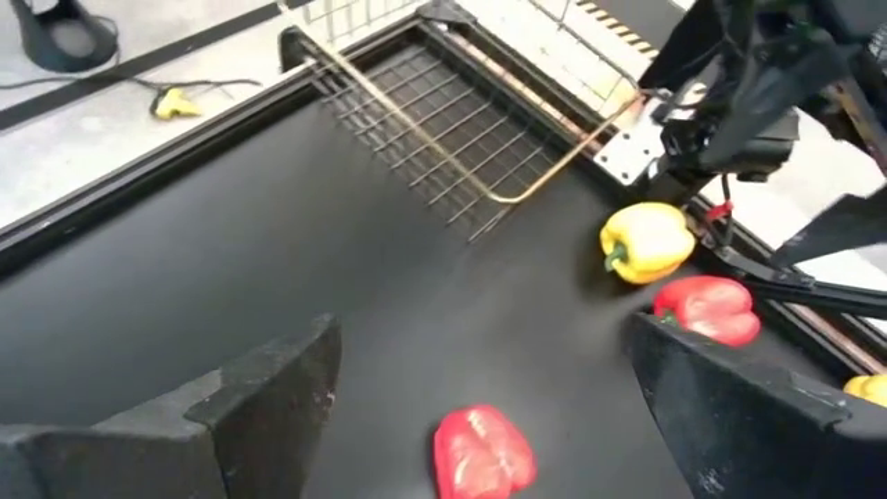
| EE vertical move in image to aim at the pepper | Down. |
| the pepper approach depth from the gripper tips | 15.0 centimetres. |
